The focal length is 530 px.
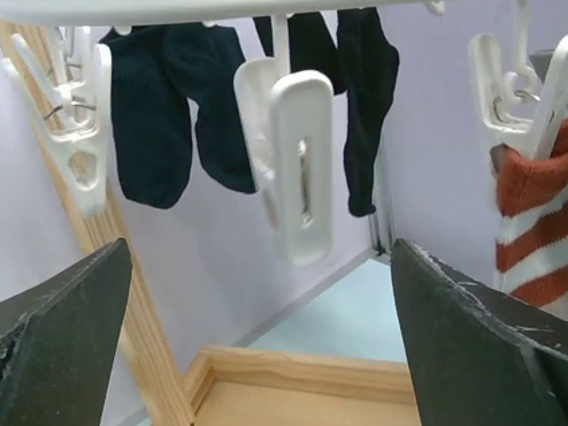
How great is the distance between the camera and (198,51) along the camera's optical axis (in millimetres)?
412

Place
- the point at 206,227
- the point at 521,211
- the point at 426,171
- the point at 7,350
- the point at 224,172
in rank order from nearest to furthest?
the point at 7,350 < the point at 521,211 < the point at 224,172 < the point at 206,227 < the point at 426,171

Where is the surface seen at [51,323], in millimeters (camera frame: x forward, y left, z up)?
(95, 43, -20)

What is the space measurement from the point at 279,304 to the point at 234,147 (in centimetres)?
38.5

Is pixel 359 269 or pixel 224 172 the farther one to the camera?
pixel 359 269

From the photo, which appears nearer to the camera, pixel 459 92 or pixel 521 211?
pixel 521 211

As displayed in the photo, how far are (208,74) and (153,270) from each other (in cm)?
30.1

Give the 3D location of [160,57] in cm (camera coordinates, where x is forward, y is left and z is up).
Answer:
(40.6, 9.8, 12.3)

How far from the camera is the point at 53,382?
3.80 inches

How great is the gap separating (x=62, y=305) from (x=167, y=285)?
57.3 centimetres

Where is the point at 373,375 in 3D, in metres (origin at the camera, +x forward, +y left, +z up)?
(0.592, -0.099, -0.179)

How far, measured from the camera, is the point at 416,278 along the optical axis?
4.96 inches

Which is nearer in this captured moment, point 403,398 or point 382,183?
point 403,398

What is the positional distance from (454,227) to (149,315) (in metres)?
0.491

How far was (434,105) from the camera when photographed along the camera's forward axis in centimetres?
74.1

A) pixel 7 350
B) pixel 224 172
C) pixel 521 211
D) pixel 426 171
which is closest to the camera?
pixel 7 350

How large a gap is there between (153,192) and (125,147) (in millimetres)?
50

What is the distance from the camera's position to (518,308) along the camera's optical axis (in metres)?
0.098

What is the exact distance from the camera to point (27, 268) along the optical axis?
54.0 cm

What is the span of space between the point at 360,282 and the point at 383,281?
1.37 inches

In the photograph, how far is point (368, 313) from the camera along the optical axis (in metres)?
0.755

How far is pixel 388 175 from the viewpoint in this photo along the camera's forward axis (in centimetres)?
86.5

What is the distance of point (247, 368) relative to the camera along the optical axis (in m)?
0.650
